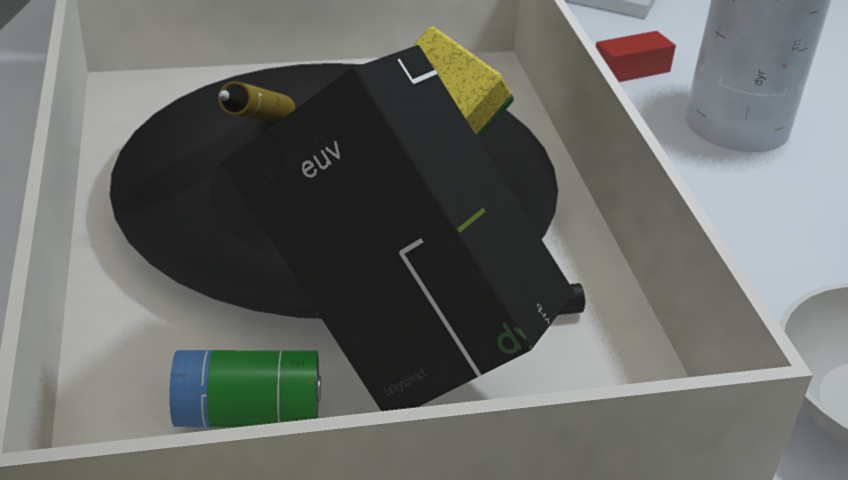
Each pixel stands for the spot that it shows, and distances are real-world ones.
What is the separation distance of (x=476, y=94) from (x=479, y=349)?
7.40 inches

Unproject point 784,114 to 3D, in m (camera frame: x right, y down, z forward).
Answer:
(0.221, -0.077, 0.659)

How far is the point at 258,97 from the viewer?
574 mm

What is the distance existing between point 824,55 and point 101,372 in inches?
22.03

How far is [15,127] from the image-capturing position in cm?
65.2

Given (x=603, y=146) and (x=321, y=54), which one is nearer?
(x=603, y=146)

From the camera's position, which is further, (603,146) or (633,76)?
(633,76)

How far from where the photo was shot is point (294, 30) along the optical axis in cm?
71.2

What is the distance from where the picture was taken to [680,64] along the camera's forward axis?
757 millimetres

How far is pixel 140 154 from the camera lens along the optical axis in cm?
60.6

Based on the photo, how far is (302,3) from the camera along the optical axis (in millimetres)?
701

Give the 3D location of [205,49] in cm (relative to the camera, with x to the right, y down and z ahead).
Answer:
(-14.4, -12.6, 70.8)

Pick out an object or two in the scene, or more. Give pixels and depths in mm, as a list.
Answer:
- battery (243, 387): 448 mm
- block (637, 55): 725 mm

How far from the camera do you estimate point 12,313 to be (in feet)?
1.356

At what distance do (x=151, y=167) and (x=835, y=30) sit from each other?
0.524 meters

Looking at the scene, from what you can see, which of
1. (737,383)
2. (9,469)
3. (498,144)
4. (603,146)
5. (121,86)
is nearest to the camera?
(9,469)

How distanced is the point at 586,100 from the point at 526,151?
4.5 cm

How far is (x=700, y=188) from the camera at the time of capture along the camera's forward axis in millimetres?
637
